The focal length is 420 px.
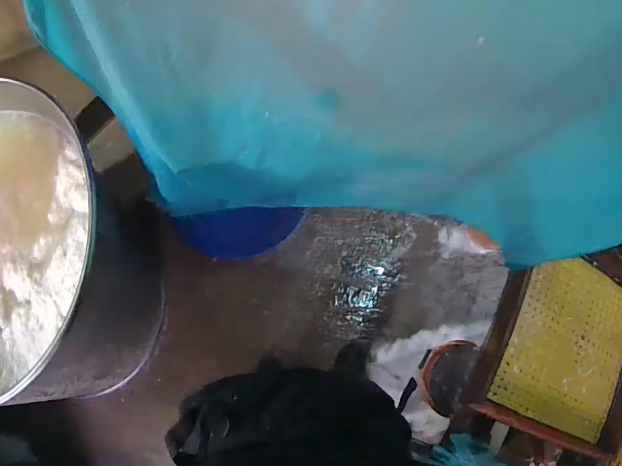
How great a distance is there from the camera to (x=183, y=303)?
4.752 ft

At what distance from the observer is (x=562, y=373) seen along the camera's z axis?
2.802 ft

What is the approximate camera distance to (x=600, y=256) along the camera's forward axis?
3.173 feet

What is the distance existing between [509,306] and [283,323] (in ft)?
2.756

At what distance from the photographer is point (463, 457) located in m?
0.691

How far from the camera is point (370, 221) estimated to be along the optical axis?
5.543 feet

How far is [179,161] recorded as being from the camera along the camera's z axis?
0.621 meters

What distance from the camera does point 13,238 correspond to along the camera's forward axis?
767 millimetres

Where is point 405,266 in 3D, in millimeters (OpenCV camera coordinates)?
(372, 136, 1615)

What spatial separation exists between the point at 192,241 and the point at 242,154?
0.964 metres

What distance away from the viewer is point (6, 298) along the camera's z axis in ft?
2.367

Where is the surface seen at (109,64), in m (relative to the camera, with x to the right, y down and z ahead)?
(-0.245, -0.200, 0.431)

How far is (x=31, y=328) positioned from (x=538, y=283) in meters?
1.161

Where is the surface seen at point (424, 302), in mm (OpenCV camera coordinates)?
(450, 284, 1603)

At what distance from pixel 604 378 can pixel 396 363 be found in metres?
0.794

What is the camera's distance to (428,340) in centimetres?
154.3

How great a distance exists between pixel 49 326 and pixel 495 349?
3.052 ft

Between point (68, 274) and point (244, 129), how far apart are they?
0.527 m
